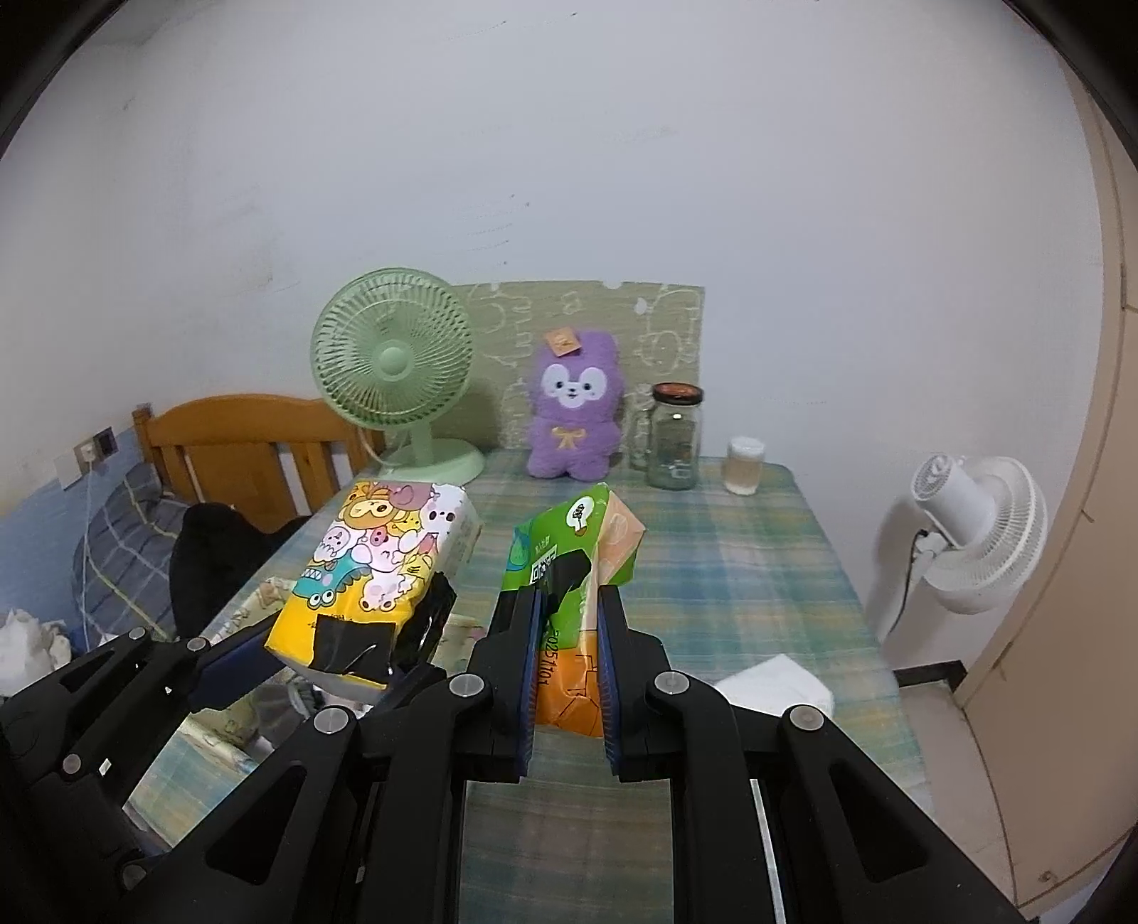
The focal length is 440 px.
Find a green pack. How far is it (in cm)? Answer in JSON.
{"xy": [569, 568], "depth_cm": 11.7}
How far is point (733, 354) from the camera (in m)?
0.621
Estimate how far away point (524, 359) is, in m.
0.675
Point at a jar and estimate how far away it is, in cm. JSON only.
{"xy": [674, 438], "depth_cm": 57.9}
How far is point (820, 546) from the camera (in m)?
0.479
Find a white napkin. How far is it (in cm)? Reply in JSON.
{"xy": [774, 686], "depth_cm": 28.6}
